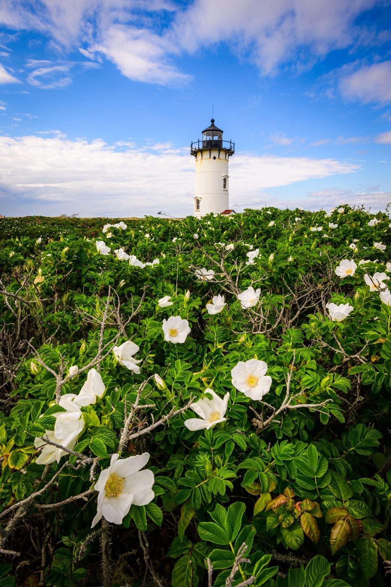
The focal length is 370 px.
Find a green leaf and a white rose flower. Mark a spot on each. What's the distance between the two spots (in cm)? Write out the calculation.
Green leaf: at (367, 556), depth ~ 34.2 cm
White rose flower: at (123, 488), depth ~ 33.1 cm
Gap across the image ~ 23.3 cm
Depth gap = 34.2 - 33.1 = 1.1 cm
Distance = sqrt(gap across the image**2 + depth gap**2) = sqrt(23.3**2 + 1.1**2) = 23.3 cm
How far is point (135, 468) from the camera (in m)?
0.33
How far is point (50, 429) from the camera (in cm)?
35.4
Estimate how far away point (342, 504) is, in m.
0.37
